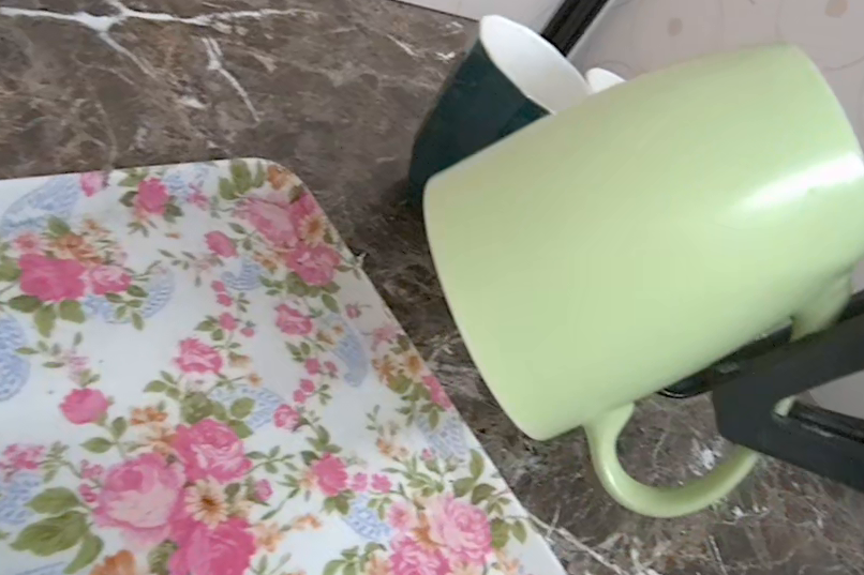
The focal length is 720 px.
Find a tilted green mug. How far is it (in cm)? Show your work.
Position in the image: (643, 240)
Opposite edges: (514, 423), (726, 52)
Apparent size = sqrt((726 - 514)^2 + (423 - 52)^2) = 427 px
True size: about 11.0 cm
Depth = focal length * true size / apparent size = 720 * 11.0 / 427 = 18.5 cm
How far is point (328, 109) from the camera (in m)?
0.48
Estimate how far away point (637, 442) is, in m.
0.45
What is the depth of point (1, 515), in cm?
23.0
